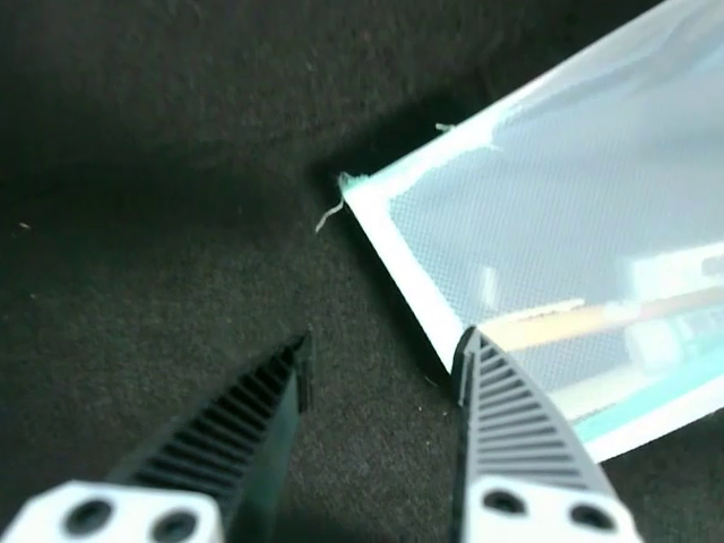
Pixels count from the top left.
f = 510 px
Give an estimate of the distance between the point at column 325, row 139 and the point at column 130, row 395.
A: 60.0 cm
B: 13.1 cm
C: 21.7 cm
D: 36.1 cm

B: 13.1 cm

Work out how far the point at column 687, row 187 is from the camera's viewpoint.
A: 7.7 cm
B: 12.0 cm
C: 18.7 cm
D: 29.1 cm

C: 18.7 cm

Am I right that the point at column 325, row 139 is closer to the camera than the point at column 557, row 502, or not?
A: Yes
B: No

B: No

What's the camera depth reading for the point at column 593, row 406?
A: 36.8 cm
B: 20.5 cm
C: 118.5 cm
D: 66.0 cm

B: 20.5 cm

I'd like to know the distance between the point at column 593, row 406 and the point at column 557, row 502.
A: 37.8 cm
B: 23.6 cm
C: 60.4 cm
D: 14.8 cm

D: 14.8 cm

